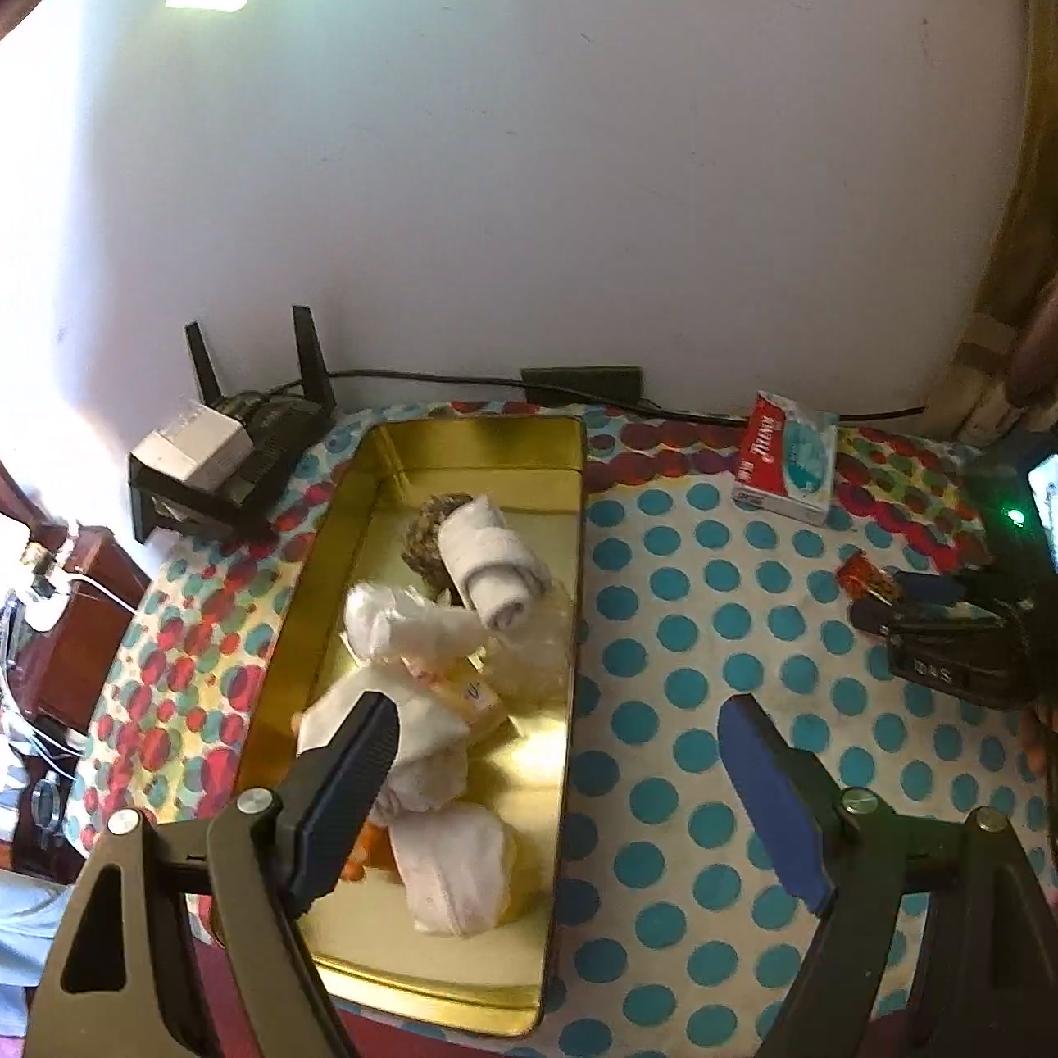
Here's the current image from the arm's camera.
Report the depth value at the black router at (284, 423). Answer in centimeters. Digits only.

37.5

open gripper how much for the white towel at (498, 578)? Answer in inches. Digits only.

1.4

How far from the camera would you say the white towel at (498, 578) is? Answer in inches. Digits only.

8.5

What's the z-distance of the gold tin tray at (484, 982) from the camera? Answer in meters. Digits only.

0.170

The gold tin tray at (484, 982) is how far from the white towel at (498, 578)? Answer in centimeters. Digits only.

19.3

